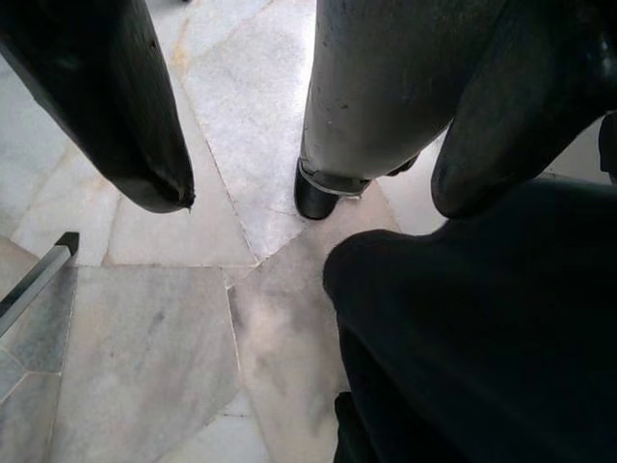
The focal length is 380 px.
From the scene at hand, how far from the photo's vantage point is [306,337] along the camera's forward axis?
0.602 meters

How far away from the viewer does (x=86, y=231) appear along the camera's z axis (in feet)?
1.957

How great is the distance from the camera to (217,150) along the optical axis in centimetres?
61.0

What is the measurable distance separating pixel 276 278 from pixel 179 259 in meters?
0.154

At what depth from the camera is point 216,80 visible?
0.615 meters

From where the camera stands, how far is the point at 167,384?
593mm

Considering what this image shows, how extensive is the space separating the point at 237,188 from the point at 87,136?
0.552 meters

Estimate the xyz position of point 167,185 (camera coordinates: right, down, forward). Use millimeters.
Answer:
(-31, -11, 83)

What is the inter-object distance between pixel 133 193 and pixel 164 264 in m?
0.555

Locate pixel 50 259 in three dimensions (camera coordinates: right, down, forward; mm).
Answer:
(-373, 32, 547)

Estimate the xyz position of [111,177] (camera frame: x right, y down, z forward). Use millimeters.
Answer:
(-38, -12, 73)

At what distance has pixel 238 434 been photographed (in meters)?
0.595

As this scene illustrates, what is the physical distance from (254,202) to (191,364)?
27.2cm

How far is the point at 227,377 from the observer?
1.960 feet

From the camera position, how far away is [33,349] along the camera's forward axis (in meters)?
0.585

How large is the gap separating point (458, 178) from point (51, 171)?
681 millimetres

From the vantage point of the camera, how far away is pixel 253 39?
62.1 cm

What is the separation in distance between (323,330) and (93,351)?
14.14 inches
